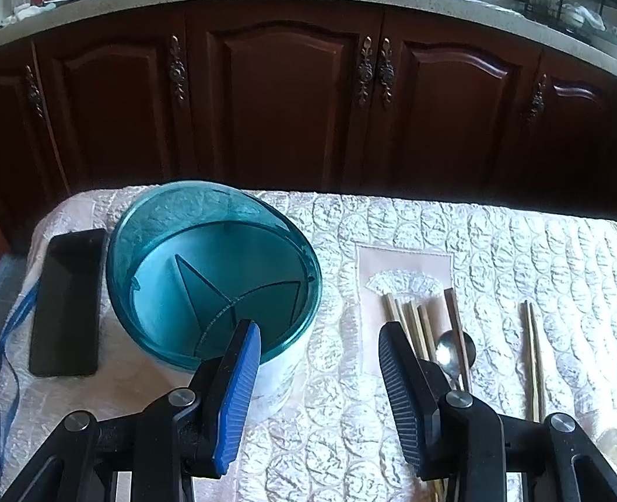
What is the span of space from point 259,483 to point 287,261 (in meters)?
0.16

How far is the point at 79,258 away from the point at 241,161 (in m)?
0.57

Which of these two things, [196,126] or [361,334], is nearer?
[361,334]

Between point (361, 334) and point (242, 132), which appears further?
point (242, 132)

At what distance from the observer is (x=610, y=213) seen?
32.12 inches

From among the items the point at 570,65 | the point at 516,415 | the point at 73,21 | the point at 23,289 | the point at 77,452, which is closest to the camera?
the point at 77,452

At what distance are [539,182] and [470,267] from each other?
75.4cm

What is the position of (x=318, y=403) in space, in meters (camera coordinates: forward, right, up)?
(0.262, 0.007, -0.118)

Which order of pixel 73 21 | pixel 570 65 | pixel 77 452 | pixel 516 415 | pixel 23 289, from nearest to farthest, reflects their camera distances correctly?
1. pixel 77 452
2. pixel 516 415
3. pixel 23 289
4. pixel 73 21
5. pixel 570 65

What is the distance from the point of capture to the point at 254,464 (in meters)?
0.22

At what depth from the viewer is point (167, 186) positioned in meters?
0.21

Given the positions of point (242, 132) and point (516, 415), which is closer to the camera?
point (516, 415)

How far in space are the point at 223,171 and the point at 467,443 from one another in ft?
2.80

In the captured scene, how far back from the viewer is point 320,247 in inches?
13.85

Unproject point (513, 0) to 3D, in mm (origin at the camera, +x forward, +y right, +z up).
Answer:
(962, 782, 961)

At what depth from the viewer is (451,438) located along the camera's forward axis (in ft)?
0.23

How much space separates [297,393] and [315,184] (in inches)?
26.55

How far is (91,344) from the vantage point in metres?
0.27

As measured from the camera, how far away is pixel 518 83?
26.92 inches

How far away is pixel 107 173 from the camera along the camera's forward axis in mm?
820

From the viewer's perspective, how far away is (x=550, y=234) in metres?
0.36

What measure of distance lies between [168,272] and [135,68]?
65.3 centimetres

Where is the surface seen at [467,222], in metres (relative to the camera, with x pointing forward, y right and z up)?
(0.364, 0.173, 0.031)
